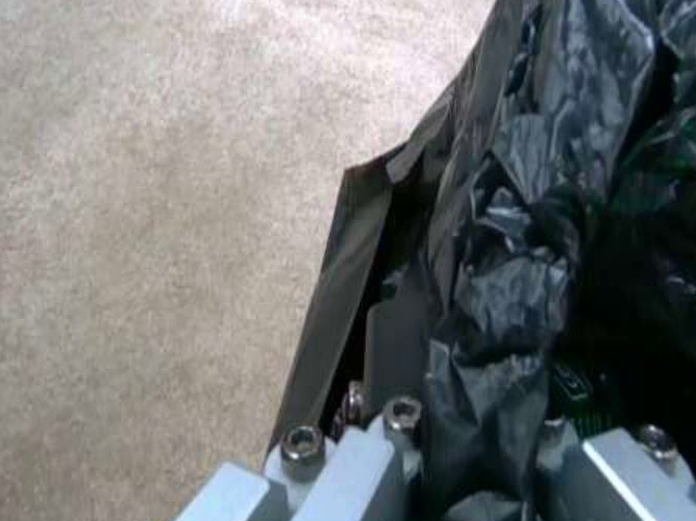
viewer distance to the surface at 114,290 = 46.6 cm
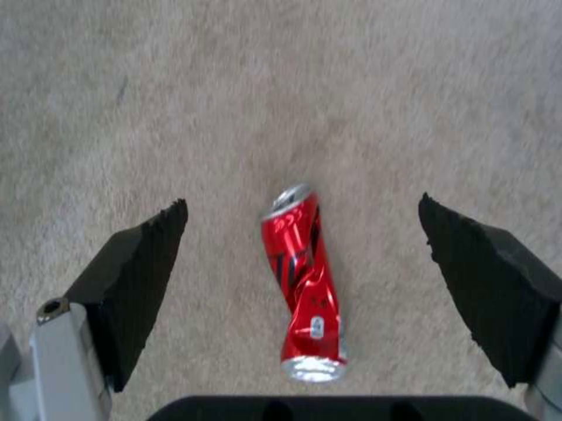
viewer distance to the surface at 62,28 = 29.8 cm
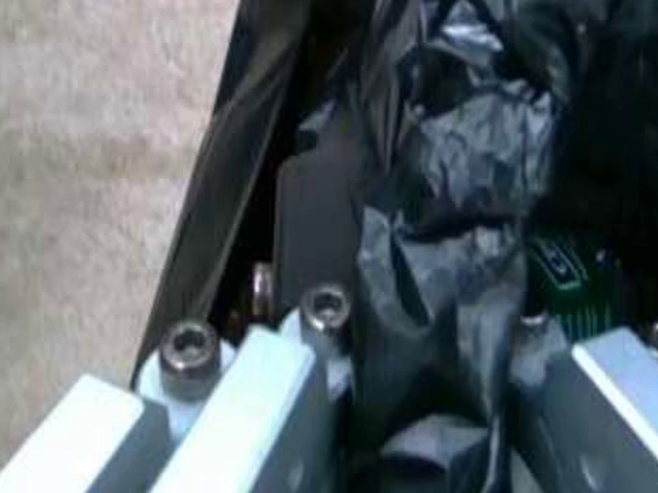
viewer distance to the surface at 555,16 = 9.7 cm
